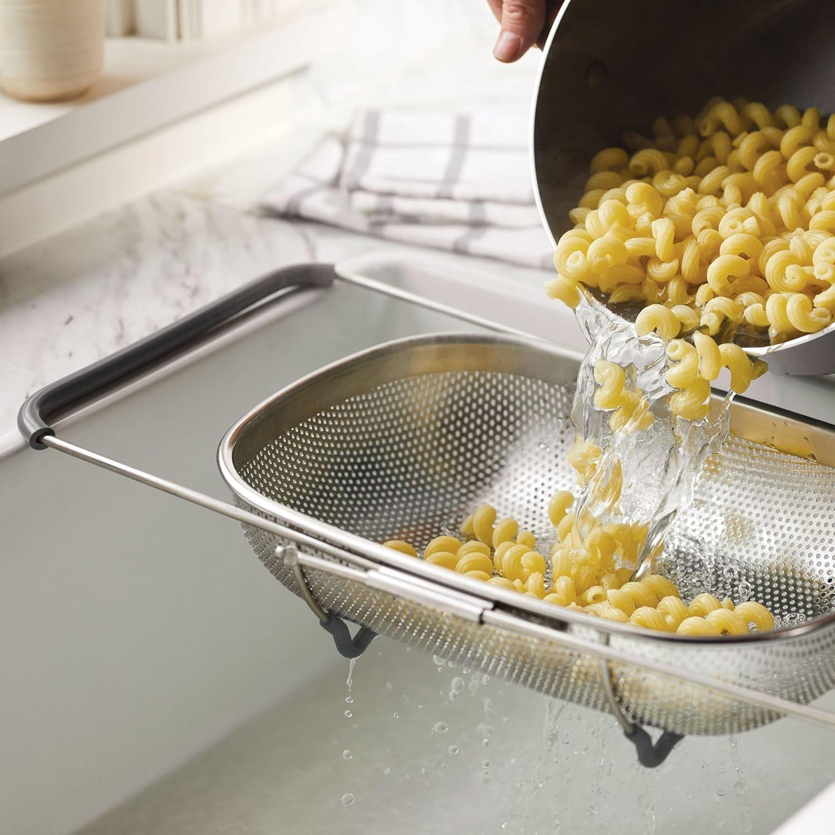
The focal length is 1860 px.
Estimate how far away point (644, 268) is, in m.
1.130
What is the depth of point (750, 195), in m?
1.174
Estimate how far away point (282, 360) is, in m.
1.354
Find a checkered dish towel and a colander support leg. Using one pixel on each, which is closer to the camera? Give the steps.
Checkered dish towel: at (426, 183), depth ≈ 153.5 cm
Colander support leg: at (324, 615), depth ≈ 112.4 cm
Depths: 112.4 < 153.5
Answer: colander support leg
